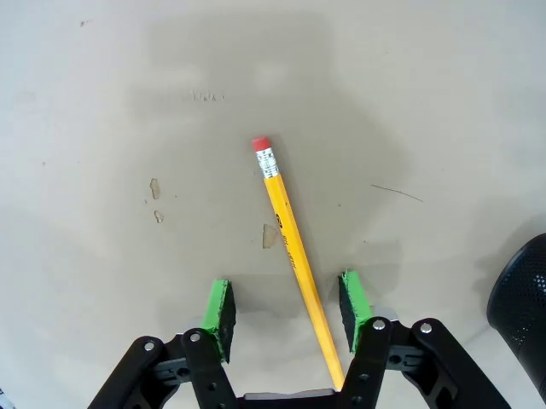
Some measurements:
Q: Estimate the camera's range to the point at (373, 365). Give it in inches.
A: 3.4
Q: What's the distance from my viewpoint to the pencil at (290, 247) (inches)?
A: 5.4
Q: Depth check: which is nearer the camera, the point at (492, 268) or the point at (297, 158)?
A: point at (297, 158)
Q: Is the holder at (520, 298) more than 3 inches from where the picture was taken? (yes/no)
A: yes
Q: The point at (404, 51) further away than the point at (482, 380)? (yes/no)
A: yes
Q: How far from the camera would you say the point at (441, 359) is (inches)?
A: 3.4
